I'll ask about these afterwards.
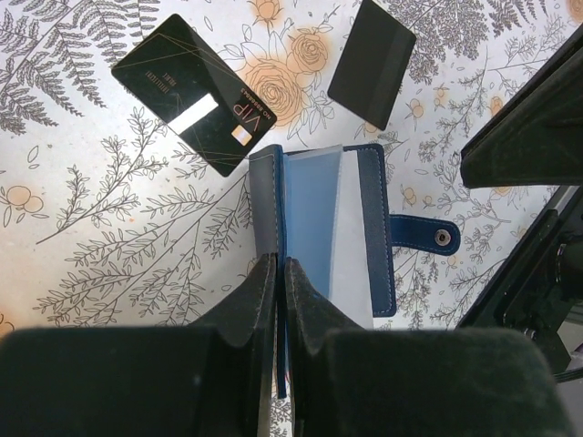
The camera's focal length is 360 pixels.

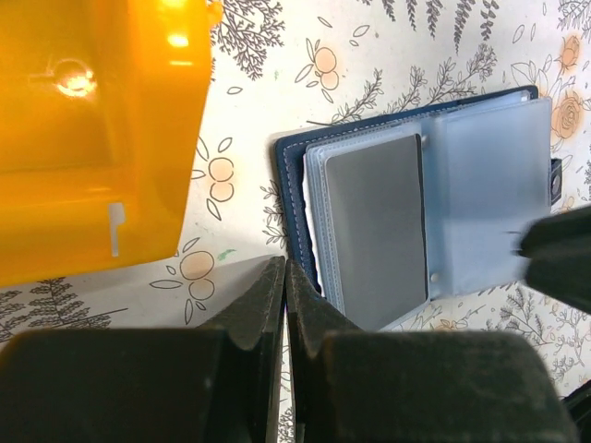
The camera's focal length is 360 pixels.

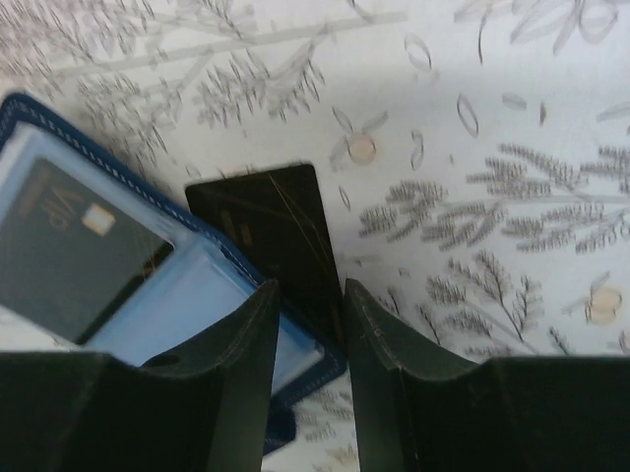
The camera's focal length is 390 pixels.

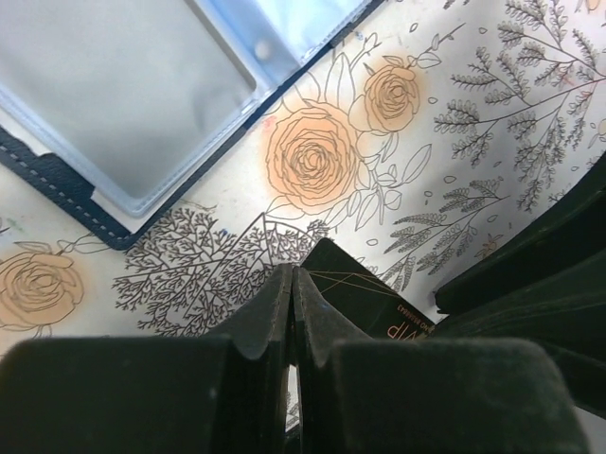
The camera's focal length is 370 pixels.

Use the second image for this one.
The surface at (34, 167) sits 0.103 metres from the camera.
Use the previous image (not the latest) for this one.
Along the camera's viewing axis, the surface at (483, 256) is 0.136 metres out.
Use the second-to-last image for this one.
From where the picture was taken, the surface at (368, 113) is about 0.127 metres away.
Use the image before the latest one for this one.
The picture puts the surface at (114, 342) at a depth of 0.175 metres.
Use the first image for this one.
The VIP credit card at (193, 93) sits 0.210 metres from the camera.
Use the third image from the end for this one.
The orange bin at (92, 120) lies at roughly 0.108 metres from the camera.
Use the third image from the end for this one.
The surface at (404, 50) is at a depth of 0.161 metres.
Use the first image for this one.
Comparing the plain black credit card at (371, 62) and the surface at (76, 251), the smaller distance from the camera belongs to the surface at (76, 251).
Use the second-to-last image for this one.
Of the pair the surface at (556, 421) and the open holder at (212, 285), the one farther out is the open holder at (212, 285).
